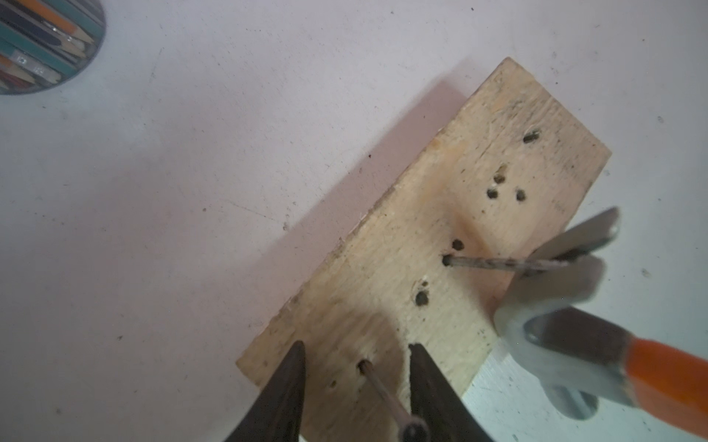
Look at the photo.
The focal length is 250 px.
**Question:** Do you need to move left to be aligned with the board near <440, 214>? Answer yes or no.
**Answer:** No.

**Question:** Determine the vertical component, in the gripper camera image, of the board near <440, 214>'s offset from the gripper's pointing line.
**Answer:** 3.9 cm up.

